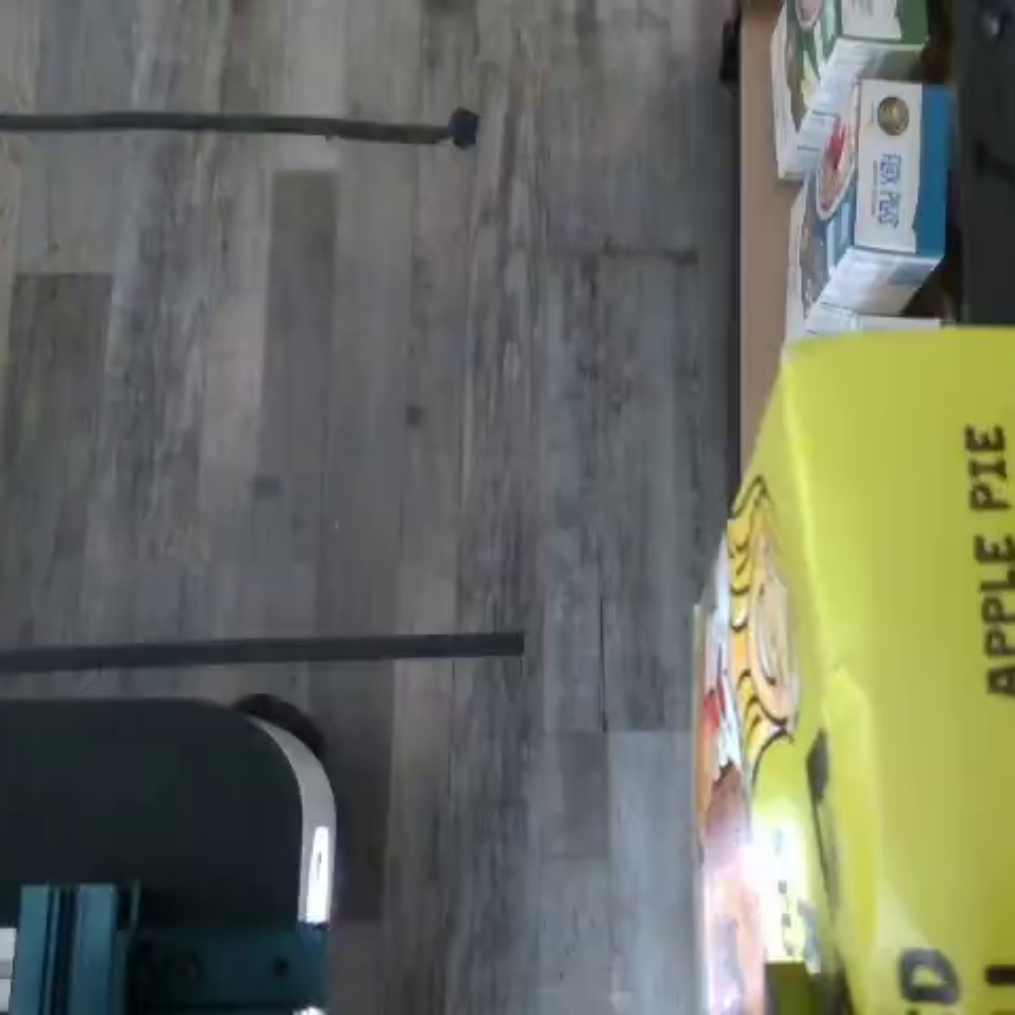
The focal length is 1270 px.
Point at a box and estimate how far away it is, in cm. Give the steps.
Pixel: (870, 212)
Edge pixels: (863, 310), (874, 80)
Apparent size = sqrt((874 - 863)^2 + (310 - 80)^2) = 230 px
Physical size ≈ 15.5 cm
Depth = focal length * physical size / apparent size = 1270 * 15.5 / 230 = 85.6 cm
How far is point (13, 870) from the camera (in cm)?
65.9
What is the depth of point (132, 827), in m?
0.668
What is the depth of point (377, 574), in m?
1.052
